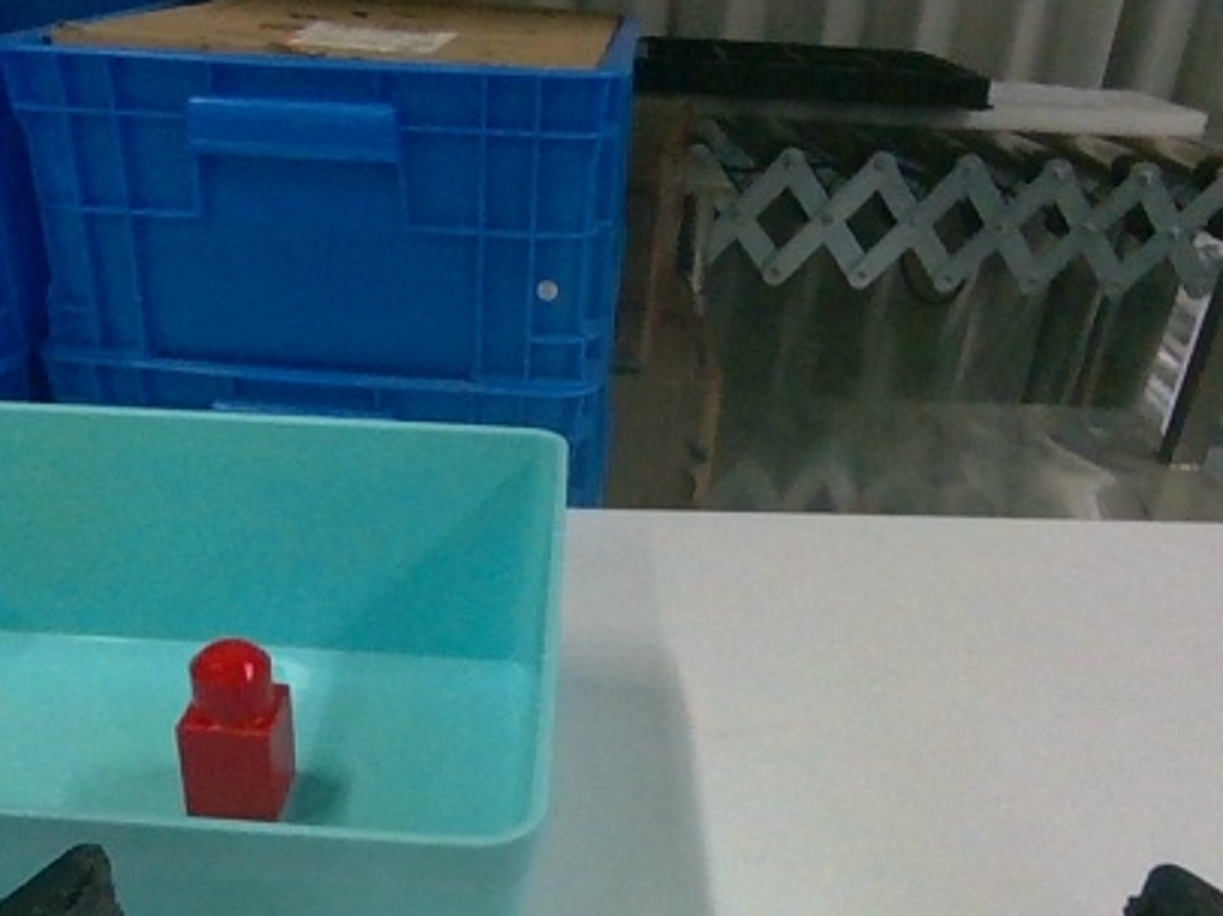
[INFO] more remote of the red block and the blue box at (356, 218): blue box
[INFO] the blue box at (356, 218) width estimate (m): 0.156
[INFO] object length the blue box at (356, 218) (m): 0.306
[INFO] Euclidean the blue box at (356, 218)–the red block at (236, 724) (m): 0.335
